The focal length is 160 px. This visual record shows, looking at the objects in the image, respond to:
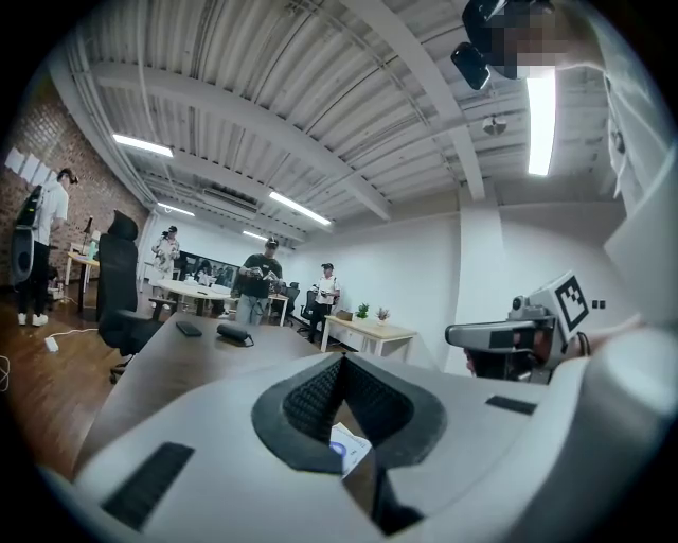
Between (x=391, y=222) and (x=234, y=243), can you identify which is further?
(x=234, y=243)

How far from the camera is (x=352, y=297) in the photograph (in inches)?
132.32

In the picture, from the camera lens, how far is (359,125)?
1.524 m

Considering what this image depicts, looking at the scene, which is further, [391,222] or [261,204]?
[261,204]

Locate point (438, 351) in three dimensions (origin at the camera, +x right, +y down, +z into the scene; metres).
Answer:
(1.391, 1.144, 1.957)

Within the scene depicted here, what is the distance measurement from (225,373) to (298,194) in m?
3.556

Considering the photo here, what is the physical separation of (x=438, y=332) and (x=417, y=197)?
2.304 meters

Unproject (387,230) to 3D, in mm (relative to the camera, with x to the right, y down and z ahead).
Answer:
(908, -813, 3033)

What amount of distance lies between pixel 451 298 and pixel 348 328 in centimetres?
151.8

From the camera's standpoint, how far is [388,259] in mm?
2903

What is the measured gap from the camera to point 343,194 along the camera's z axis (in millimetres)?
3008

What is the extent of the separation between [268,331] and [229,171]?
3349mm

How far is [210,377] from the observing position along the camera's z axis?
0.349m

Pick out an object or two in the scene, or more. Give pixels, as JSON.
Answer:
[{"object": "pack", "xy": [349, 447]}]

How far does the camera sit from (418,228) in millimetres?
2557

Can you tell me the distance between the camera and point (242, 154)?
2.136 m

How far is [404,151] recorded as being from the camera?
1750 millimetres

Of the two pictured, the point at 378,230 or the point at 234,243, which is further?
the point at 234,243
